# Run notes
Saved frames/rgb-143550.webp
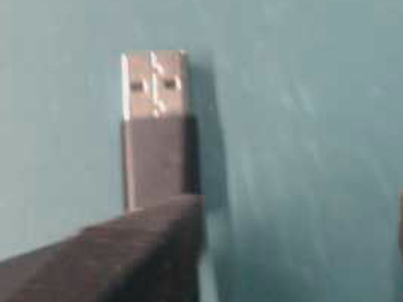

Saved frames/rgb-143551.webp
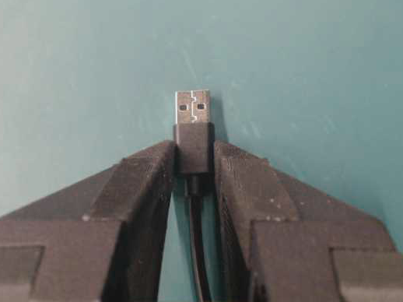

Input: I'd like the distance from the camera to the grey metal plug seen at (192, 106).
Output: 0.164 m
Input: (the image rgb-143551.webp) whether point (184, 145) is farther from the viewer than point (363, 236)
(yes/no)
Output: yes
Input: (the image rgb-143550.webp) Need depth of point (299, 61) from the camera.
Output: 0.171 m
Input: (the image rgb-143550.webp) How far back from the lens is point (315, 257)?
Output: 0.159 m
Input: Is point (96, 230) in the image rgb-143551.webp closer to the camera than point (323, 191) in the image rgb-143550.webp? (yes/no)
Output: yes
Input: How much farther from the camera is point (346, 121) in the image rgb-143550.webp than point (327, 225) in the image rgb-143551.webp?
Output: 0.083 m
